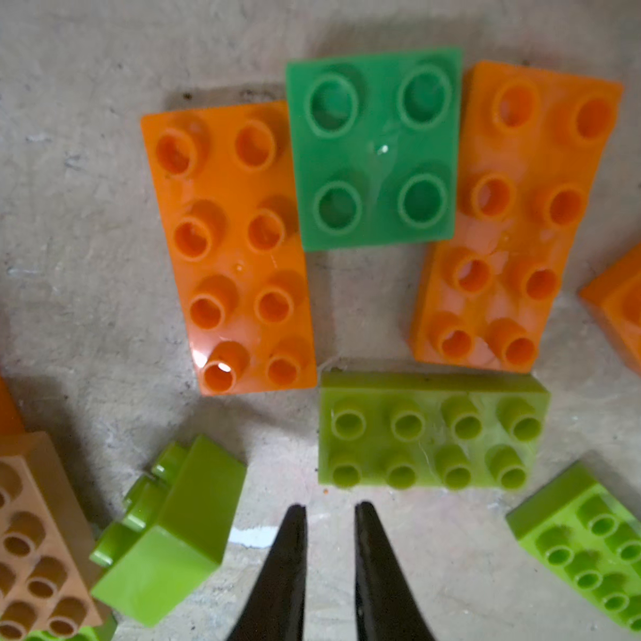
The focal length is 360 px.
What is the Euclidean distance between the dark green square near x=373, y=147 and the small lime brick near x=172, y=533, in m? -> Just about 0.091 m.
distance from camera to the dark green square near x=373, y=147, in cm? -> Approximately 6.8 cm.
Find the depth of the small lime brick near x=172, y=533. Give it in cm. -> Close to 8.5 cm.
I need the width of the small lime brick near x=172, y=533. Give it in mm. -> The small lime brick near x=172, y=533: about 28 mm.
